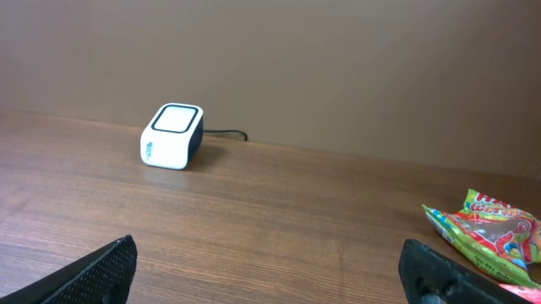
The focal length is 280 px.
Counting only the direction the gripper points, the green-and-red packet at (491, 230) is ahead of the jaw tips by 8 inches.
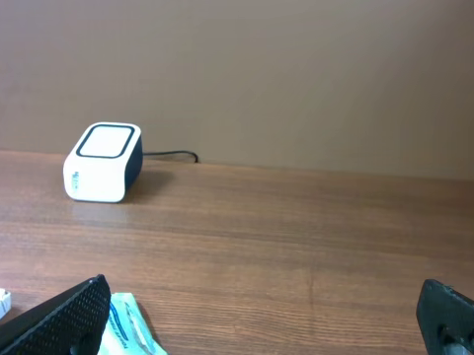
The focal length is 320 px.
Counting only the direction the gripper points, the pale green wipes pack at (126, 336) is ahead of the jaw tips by 4 inches.
